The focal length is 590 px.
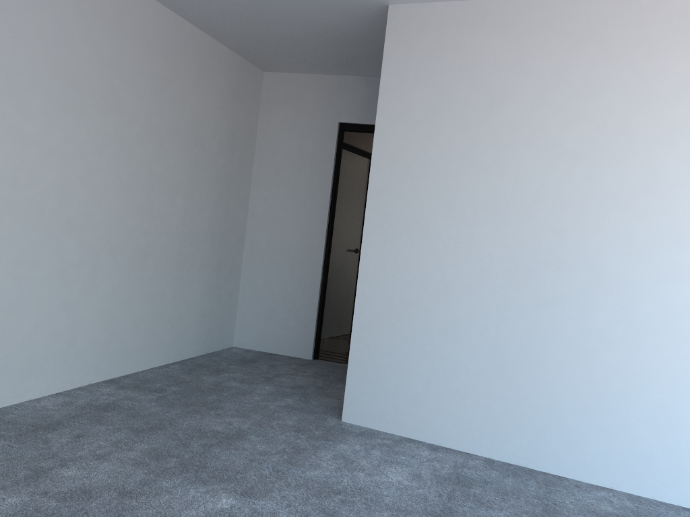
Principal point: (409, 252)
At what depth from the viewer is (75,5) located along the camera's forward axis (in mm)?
3272

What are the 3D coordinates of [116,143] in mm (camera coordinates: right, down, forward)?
(-1828, -678, 3688)

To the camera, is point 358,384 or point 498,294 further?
point 358,384

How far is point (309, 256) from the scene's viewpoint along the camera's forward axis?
5206 millimetres

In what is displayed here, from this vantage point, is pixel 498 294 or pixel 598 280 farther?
pixel 498 294

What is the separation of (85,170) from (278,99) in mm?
2161

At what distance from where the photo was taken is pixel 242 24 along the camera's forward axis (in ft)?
13.6

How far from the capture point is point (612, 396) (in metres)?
2.97

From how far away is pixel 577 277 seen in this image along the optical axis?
305 centimetres

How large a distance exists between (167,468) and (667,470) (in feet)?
7.62

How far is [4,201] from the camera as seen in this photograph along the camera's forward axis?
299 centimetres

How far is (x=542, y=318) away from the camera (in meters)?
3.11

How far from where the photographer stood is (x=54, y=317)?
338 centimetres

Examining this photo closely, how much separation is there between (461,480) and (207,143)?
10.5 feet

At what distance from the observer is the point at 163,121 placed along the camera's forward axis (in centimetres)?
409

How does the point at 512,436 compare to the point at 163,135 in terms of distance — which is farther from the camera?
the point at 163,135

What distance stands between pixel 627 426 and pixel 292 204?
3.39m

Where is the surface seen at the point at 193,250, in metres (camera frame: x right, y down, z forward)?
(-1.68, -0.01, 4.60)

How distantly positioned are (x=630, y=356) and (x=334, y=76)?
3.51 metres

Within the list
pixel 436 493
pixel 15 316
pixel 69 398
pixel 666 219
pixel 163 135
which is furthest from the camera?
pixel 163 135

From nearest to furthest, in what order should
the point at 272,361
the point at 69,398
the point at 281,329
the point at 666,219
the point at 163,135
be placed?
1. the point at 666,219
2. the point at 69,398
3. the point at 163,135
4. the point at 272,361
5. the point at 281,329

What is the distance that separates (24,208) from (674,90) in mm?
3371

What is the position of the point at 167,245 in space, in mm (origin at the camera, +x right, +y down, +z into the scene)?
(-1757, -52, 4291)
